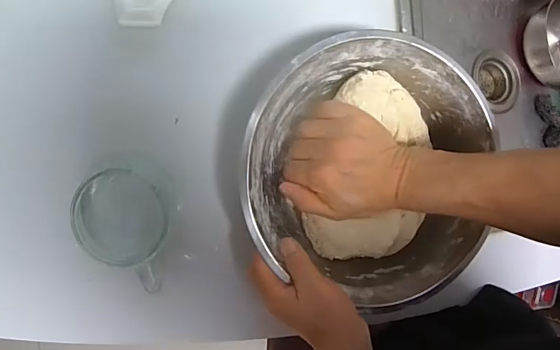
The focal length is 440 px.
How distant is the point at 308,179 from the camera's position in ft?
1.214

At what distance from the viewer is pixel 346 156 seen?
35.7cm

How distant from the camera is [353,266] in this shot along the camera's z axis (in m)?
0.427

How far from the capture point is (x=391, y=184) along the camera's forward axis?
1.202 feet

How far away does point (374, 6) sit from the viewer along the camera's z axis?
17.83 inches

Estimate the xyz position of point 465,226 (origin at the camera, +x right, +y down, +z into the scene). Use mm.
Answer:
(186, 54, 411)

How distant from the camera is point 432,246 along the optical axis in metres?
0.425

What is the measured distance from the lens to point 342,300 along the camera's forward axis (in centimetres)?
34.6

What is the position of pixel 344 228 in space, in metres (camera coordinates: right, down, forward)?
(0.059, 0.050, 0.401)

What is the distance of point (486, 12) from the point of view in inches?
27.78

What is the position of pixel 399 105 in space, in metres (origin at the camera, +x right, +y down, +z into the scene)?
(0.116, -0.067, 0.409)

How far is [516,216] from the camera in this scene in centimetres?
29.4
